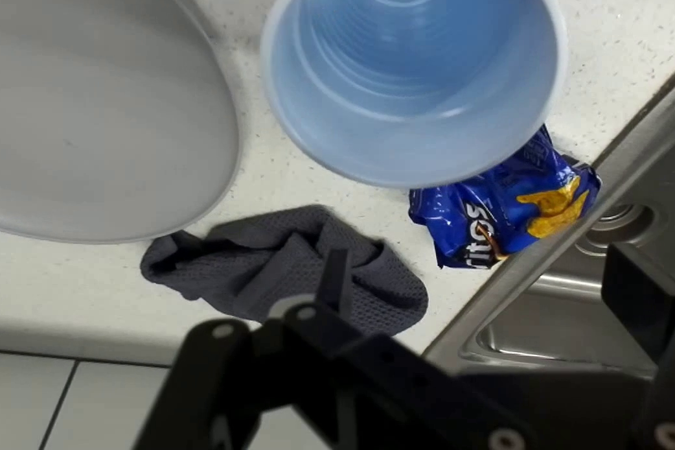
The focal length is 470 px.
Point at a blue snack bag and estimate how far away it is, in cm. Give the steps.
Location: (489, 214)
Opposite edges: (433, 237), (583, 163)
Apparent size = √((583 − 433)² + (237 − 163)²) = 167 px
Real size ≈ 11.2 cm
Distance from the camera = focal length × real size ÷ apparent size = 470 × 11.2 ÷ 167 = 31.5 cm
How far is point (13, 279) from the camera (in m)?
0.44
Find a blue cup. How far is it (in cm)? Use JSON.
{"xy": [460, 56], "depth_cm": 21.4}
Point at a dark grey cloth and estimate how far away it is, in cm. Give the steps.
Location: (256, 264)
Opposite edges: (148, 249), (416, 276)
Apparent size = √((416 − 148)² + (276 − 249)²) = 269 px
Real size ≈ 21.7 cm
Distance from the camera = focal length × real size ÷ apparent size = 470 × 21.7 ÷ 269 = 37.9 cm
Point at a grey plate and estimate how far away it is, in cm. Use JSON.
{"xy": [106, 139], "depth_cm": 31.3}
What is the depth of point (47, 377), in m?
0.54
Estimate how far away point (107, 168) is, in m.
0.33
